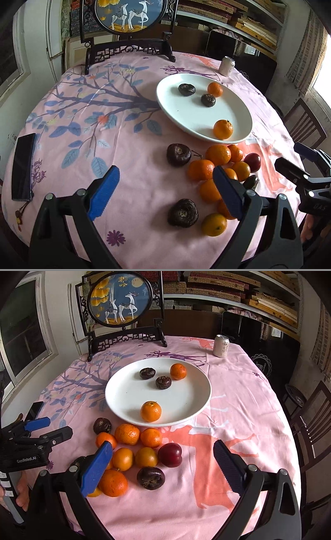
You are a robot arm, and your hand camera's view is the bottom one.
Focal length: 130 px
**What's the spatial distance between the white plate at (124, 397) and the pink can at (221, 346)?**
Around 41.6 cm, point to point.

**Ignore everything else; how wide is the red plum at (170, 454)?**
The red plum at (170, 454): about 3.7 cm.

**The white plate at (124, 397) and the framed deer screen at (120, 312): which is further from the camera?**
The more distant is the framed deer screen.

